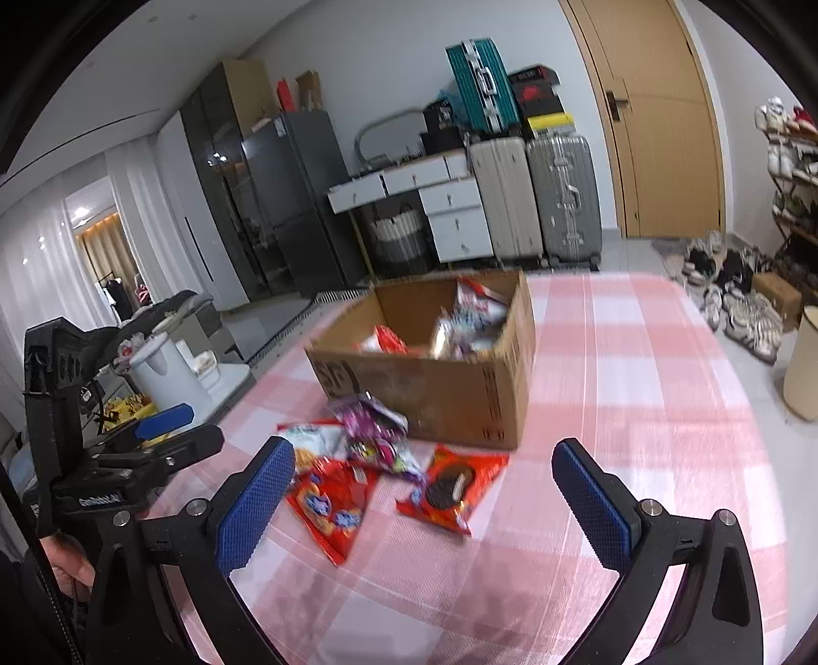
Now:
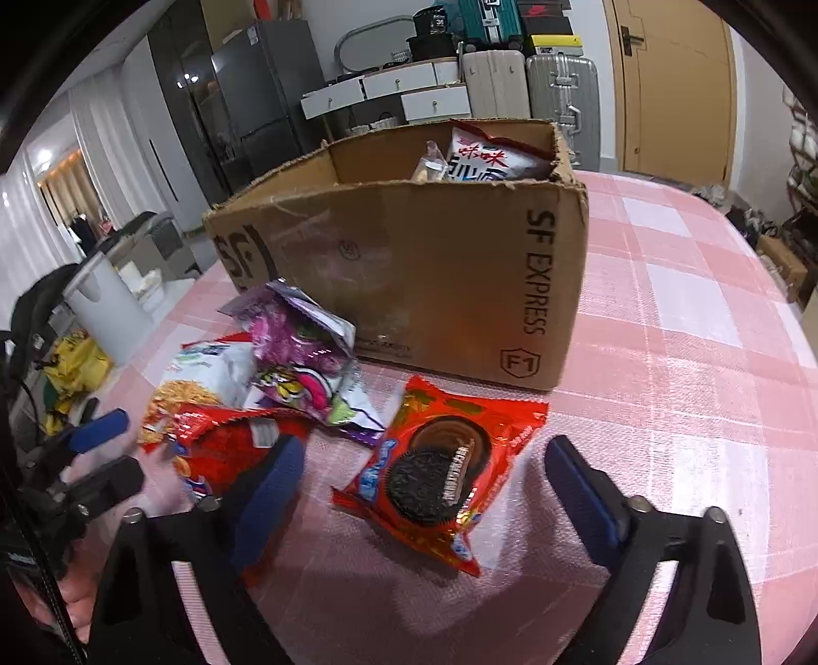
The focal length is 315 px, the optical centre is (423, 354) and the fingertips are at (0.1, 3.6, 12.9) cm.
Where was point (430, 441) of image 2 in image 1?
[446, 474]
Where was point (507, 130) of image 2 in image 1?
[491, 282]
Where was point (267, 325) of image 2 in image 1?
[355, 417]
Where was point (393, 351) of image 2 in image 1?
[427, 430]
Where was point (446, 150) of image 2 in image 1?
[453, 303]
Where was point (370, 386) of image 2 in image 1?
[414, 451]
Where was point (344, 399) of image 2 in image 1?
[401, 458]
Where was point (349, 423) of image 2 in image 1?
[405, 471]
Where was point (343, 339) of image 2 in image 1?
[403, 426]
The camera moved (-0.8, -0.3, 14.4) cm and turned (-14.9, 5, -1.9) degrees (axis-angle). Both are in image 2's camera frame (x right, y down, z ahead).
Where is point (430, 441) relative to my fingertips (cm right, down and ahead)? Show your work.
Same point in image 1: (446, 474)
Lens distortion: too large to triangulate
Depth by eye ≈ 12.4 cm
Right of the camera = (x − centre x) × depth ÷ focal length = (430 − 423) × 12.4 ÷ 315 = 0.3 cm
Down from the camera = (y − centre y) × depth ÷ focal length = (441 − 354) × 12.4 ÷ 315 = 3.4 cm
Offset = (right, down, depth) − fingertips = (0.3, 3.4, 12.4) − (0.1, 3.6, 12.9) = (0.2, -0.2, -0.5) cm
Would the fingertips close on that exact spot? yes
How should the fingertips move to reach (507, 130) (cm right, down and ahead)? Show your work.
Same point in image 1: (491, 282)
Lens distortion: too large to triangulate
Depth by eye ≈ 19.1 cm
Right of the camera ≈ 6.5 cm
Down from the camera ≈ -17.3 cm
Offset = (right, down, depth) − fingertips = (6.5, -17.3, 19.1) − (0.1, 3.6, 12.9) = (6.4, -20.9, 6.2) cm
Would the fingertips close on that exact spot? no
